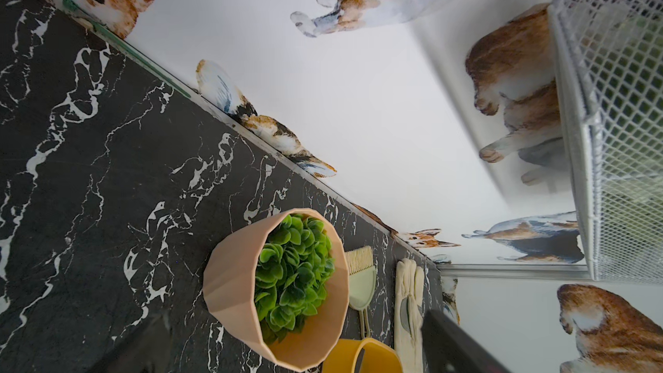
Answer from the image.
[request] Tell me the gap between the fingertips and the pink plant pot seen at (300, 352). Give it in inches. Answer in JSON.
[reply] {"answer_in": 7.6}
